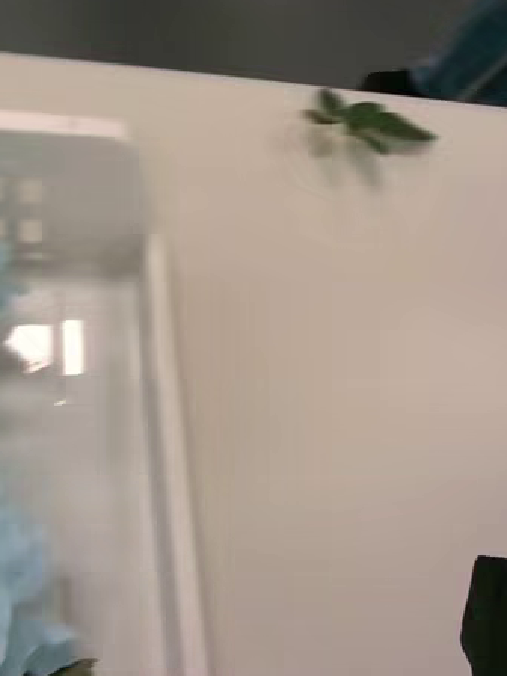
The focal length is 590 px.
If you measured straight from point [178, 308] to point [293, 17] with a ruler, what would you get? about 1554mm
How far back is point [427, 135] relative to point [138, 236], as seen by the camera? about 169mm
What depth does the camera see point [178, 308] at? about 426mm
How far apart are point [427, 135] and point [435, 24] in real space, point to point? about 1580mm
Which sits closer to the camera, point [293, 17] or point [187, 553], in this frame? point [187, 553]
